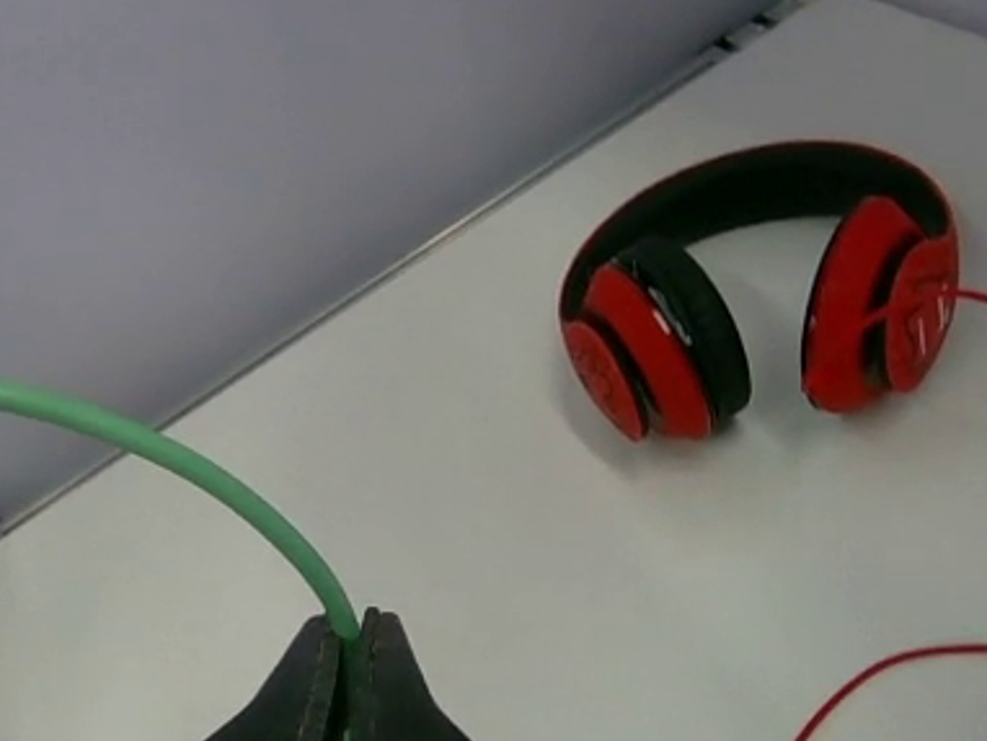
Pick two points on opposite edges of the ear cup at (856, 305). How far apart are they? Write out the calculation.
Actual size: about 8.2 cm
Edges: (833, 411), (881, 197)
Apparent size = sqrt((881 - 833)^2 + (411 - 197)^2) = 219 px
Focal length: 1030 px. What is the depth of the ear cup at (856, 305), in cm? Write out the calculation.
Distance = focal length * actual size / apparent size = 1030 * 8.2 / 219 = 38.6 cm
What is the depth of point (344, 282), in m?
0.71
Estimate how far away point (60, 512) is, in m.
0.65
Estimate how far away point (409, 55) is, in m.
0.63
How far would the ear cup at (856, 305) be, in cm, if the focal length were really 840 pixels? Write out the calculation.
Distance = focal length * actual size / apparent size = 840 * 8.2 / 219 = 31.5 cm
